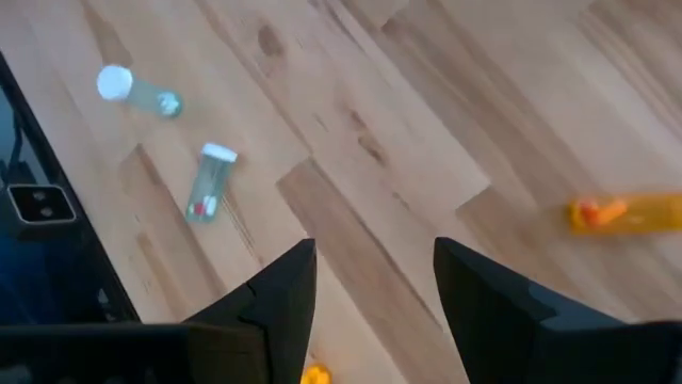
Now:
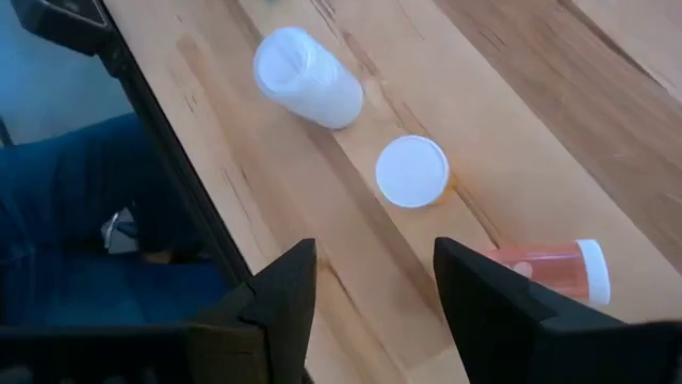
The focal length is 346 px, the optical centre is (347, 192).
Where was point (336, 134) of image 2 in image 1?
hidden
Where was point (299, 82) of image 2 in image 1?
hidden
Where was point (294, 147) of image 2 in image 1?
hidden
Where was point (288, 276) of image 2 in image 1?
on the gripper
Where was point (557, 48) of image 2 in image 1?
[392, 298]
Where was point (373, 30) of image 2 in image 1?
hidden
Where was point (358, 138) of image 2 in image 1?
hidden
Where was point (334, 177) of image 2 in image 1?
hidden
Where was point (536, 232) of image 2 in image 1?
out of view
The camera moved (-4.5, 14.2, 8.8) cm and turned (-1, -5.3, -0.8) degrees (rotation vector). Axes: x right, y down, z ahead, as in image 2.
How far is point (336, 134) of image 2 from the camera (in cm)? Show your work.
Same point in image 1: hidden, so can't triangulate
Estimated depth ≈ 20.2 cm
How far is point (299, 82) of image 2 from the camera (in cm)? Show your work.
Same point in image 1: hidden, so can't triangulate
Estimated depth ≈ 14.2 cm
